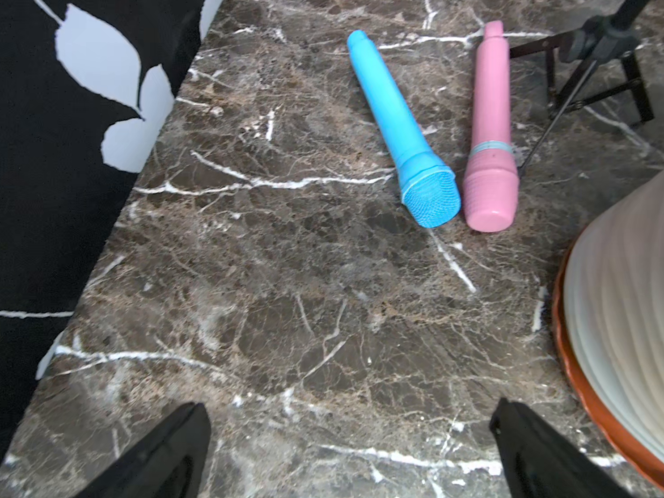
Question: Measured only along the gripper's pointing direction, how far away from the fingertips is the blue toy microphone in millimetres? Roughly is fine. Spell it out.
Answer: Two hundred forty-two millimetres

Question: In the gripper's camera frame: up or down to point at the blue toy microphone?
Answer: Up

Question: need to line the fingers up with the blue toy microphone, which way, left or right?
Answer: Right

